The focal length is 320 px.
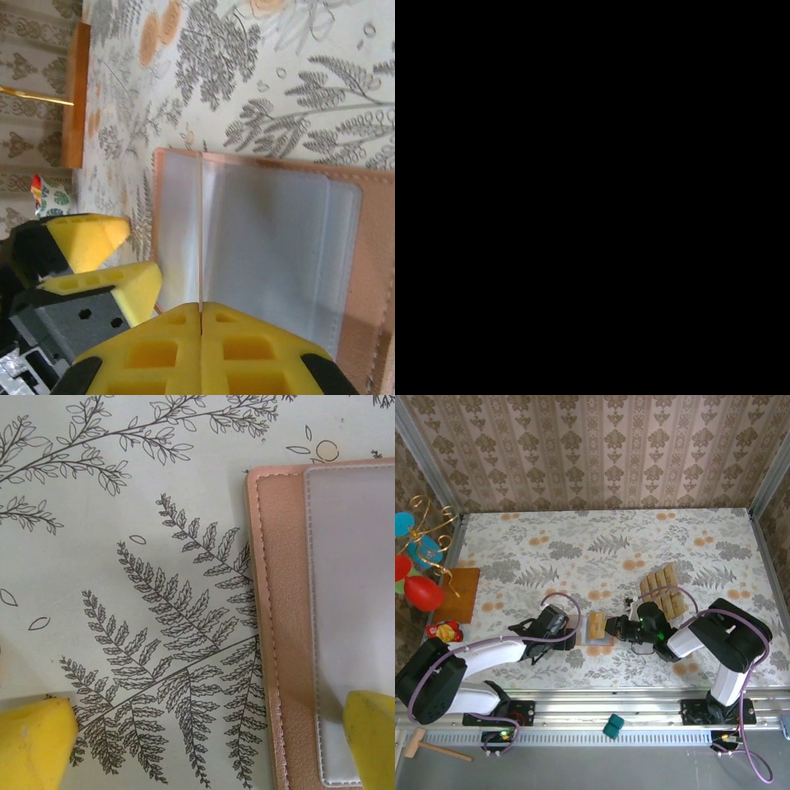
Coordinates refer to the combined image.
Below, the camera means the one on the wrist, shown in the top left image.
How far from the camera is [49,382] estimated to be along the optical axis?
0.16 metres

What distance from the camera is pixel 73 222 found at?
0.25m

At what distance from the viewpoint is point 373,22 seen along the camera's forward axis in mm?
88

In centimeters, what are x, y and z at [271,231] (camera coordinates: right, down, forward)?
(2.7, 1.2, 11.6)

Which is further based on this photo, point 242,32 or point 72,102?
point 72,102

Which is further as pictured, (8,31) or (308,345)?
(8,31)

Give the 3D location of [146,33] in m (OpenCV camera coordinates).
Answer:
(-0.040, -0.130, 0.253)

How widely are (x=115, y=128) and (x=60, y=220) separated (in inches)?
4.44

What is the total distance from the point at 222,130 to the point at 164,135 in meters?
0.07

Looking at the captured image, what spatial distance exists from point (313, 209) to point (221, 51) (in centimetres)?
9.6

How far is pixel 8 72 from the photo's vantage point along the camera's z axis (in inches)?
22.57

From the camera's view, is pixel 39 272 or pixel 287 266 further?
pixel 39 272

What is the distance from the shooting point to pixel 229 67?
0.15 m

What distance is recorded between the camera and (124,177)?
0.945 feet

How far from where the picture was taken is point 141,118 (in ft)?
0.84

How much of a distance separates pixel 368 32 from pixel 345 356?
0.298ft

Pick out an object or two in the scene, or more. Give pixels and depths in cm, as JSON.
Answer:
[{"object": "open card holder", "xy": [379, 271], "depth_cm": 8.1}, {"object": "credit card", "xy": [200, 231], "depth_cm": 15.4}]

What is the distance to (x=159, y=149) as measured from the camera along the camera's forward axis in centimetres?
21.7
